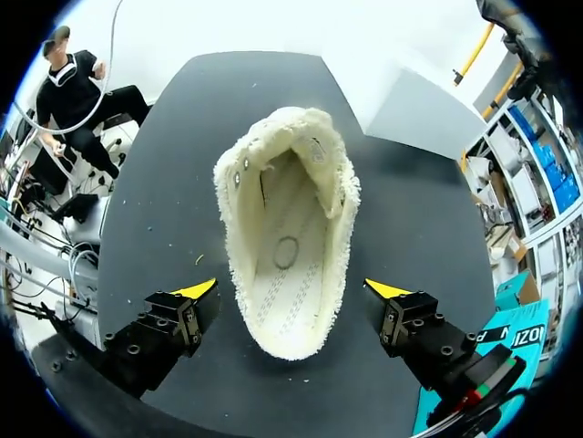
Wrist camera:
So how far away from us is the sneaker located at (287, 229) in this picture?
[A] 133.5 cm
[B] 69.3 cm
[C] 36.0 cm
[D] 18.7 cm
D

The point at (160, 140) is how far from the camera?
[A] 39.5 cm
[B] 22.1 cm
B

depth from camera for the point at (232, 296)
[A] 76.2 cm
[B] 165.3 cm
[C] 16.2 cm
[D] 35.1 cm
C

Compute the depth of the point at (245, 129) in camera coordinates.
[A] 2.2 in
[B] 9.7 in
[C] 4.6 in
B

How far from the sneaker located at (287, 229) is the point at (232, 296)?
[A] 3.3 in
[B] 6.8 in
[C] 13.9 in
A

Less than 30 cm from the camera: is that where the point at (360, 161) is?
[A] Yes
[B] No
A

